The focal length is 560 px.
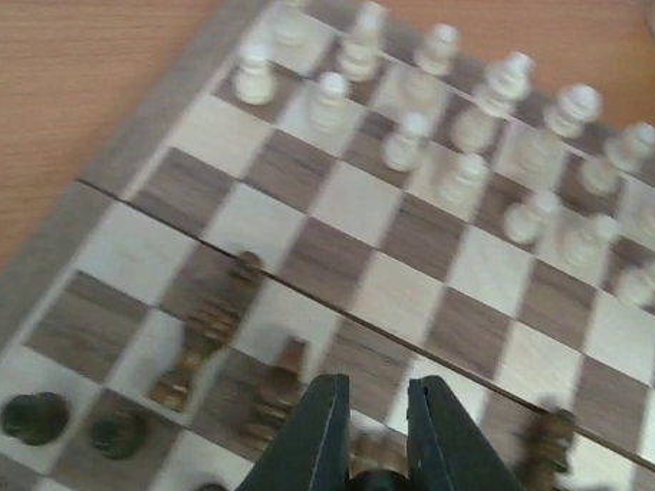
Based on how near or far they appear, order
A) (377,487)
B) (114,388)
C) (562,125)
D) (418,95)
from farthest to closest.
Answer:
(418,95), (562,125), (114,388), (377,487)

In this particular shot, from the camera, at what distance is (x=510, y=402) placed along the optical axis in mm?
208

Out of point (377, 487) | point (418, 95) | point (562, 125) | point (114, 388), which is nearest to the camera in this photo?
point (377, 487)

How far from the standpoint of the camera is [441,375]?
0.684ft

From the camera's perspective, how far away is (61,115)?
0.255 meters

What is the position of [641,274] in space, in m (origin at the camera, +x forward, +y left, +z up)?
(0.220, -0.128, -0.012)

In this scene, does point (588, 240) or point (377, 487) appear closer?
point (377, 487)

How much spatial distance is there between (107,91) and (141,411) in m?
0.149

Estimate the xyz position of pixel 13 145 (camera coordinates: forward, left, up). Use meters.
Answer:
(0.247, 0.134, 0.043)

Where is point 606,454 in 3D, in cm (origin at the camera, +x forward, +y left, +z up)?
(20.5, -10.4, -7.8)

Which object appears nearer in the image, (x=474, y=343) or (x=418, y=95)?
(x=474, y=343)

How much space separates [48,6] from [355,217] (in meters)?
0.186

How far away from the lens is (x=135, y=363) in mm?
198

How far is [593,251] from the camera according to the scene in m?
0.226

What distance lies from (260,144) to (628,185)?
169 millimetres

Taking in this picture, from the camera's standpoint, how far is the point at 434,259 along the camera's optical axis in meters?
0.225

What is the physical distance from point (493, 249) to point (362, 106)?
0.277 ft

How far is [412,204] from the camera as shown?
23.2 cm

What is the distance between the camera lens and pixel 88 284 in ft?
0.675

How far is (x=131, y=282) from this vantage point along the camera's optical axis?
20.8cm

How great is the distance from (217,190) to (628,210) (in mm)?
181

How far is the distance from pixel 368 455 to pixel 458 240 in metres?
0.091
